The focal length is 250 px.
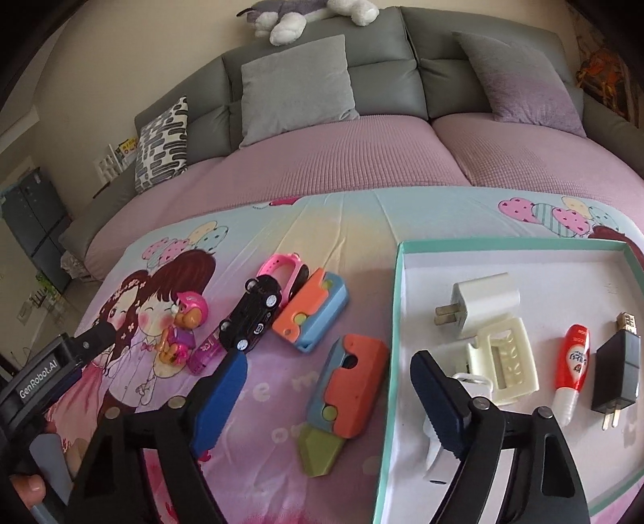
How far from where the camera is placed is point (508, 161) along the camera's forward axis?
317 millimetres

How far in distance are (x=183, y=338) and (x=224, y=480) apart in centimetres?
13.8

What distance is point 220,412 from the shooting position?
3.12 inches

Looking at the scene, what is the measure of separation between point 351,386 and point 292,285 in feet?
0.348

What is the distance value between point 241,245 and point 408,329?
23.0 centimetres

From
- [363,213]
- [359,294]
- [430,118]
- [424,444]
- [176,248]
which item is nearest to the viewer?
[424,444]

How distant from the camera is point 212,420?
7.2 centimetres

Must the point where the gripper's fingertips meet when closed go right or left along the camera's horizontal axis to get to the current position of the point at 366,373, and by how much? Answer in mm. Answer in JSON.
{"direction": "right", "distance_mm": 24}

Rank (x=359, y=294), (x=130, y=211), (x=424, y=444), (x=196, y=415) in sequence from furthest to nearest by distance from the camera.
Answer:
(x=130, y=211) → (x=359, y=294) → (x=424, y=444) → (x=196, y=415)

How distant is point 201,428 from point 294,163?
504 millimetres

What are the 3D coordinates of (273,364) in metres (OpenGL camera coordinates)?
(-0.043, -0.065, -0.191)

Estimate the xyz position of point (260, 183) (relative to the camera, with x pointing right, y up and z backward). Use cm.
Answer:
(-13.4, 20.5, -45.8)

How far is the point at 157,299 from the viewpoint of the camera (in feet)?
0.930

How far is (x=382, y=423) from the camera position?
5.56 inches

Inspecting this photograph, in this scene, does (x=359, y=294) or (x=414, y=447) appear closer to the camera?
(x=414, y=447)

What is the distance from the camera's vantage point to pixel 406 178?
351 millimetres

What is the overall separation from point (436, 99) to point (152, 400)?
3.336ft

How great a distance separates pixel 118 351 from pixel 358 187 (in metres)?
0.443

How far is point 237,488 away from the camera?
0.414 ft

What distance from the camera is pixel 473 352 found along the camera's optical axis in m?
0.124

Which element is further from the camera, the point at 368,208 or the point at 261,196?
the point at 261,196

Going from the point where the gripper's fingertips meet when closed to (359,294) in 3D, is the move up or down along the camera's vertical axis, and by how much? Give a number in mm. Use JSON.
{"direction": "up", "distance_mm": 28}

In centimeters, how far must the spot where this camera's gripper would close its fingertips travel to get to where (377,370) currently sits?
4.2

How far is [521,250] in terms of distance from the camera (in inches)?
6.62

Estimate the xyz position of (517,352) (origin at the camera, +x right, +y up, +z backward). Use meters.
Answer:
(0.117, -0.041, -0.114)

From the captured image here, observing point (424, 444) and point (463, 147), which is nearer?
point (424, 444)

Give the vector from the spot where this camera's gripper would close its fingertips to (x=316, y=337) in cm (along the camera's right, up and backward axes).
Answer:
(-0.9, -0.4, -5.7)
